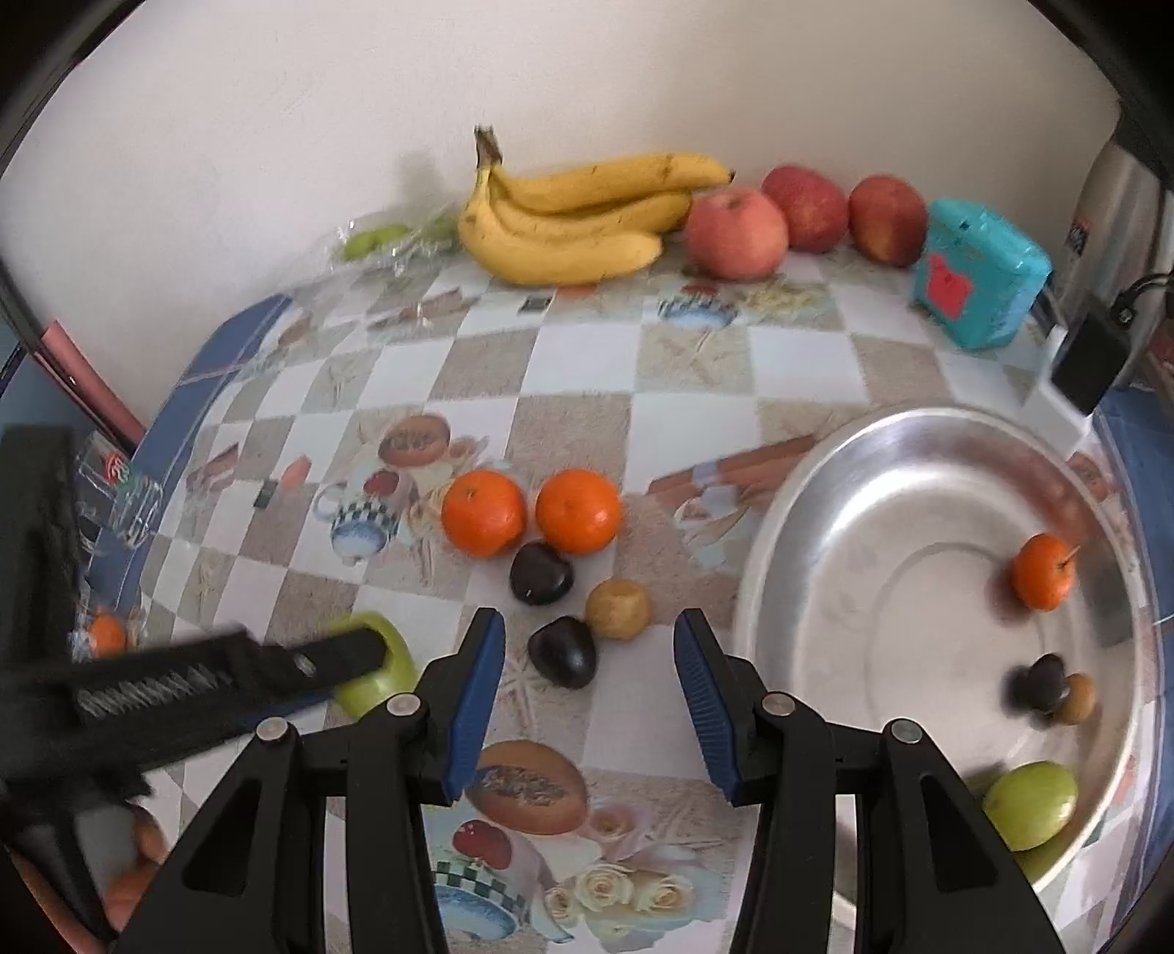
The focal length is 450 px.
<question>Compute the position of the tangerine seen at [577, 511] relative to the camera in cm. Axis convention: x right, y down, z forward.</question>
<answer>(-0.3, 0.3, 17.9)</answer>
